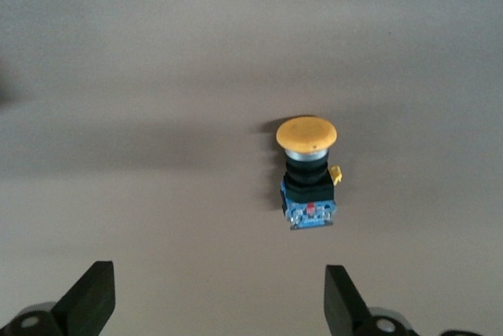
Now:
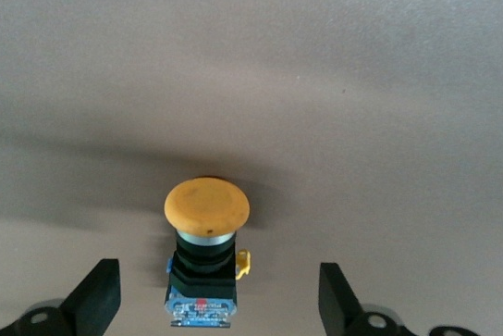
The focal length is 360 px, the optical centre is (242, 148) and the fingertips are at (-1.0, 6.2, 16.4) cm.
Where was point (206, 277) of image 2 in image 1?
[312, 185]
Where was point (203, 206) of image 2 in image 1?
[304, 133]
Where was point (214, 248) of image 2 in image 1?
[316, 162]
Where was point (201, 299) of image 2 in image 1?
[310, 203]
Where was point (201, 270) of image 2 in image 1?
[308, 182]
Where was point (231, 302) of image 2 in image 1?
[332, 203]
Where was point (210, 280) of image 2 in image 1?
[315, 188]
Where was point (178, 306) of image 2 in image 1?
[295, 212]
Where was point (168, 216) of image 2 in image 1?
[280, 141]
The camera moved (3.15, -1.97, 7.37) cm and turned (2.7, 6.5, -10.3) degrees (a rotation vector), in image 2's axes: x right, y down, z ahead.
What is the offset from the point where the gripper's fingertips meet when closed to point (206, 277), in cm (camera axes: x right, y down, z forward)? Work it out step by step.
In image 1: (312, 185)
Lens distortion: small
Without the rotation = (312, 185) rotated by (-2.7, -6.5, 10.3) degrees = (262, 210)
Parallax in y = 210 - 277 = -67 px
Pixels from centre = 210 - 148 = 62 px
Depth = (focal length · move down - pixels from centre · move ahead) / parallax = (360 · (-1.97) - 62 · 7.37) / (-67) = (-709.2 - 456.94) / (-67) = -1166.14 / (-67) = 17.4 cm
Right of the camera = (x - centre x) · depth / focal length = (206 - 242) · 17.4 / 360 = -1.7 cm
Down from the camera = (y - centre y) · depth / focal length = (277 - 148) · 17.4 / 360 = 6.2 cm
From the fingertips = (right, down, depth) - fingertips = (-1.7, 6.2, 17.4) - (-1.0, 6.2, 16.4) = (-0.7, 0.0, 1.0) cm
Would closing now pinch that exact spot? maybe
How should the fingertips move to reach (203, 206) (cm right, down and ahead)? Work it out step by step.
In image 1: (304, 133)
Lens distortion: small
Without the rotation = (304, 133) rotated by (-2.7, -6.5, 10.3) degrees = (263, 158)
Parallax in x = 263 - 203 = 60 px
Pixels from centre = 263 - 242 = 21 px
Depth = (focal length · move right - pixels from centre · move ahead) / parallax = (360 · 3.15 - 21 · 7.37) / 60 = (1134 - 154.77) / 60 = 979.23 / 60 = 16.3 cm
Right of the camera = (x - centre x) · depth / focal length = (203 - 242) · 16.3 / 360 = -1.8 cm
Down from the camera = (y - centre y) · depth / focal length = (206 - 148) · 16.3 / 360 = 2.6 cm
From the fingertips = (right, down, depth) - fingertips = (-1.8, 2.6, 16.3) - (-1.0, 6.2, 16.4) = (-0.8, -3.6, -0.1) cm
Would closing now pinch that exact spot? no
